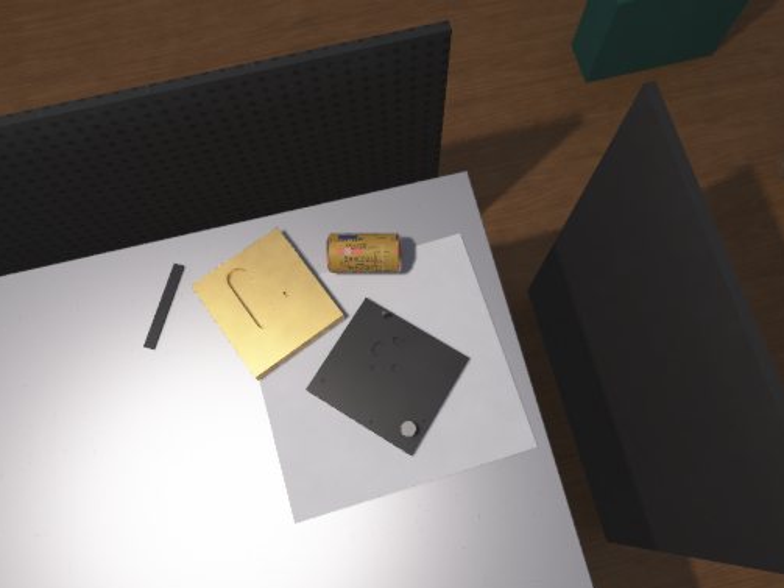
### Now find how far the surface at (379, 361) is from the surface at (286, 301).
7 inches

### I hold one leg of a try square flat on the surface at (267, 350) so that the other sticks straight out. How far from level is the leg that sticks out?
90°

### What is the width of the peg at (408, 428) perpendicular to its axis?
1 inch

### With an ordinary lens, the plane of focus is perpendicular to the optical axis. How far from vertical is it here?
72°

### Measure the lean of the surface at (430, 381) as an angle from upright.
90°

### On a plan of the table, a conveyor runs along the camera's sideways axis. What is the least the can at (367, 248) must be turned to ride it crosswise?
86°

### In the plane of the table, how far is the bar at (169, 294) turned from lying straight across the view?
76°

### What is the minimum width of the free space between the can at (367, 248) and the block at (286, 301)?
1 inch

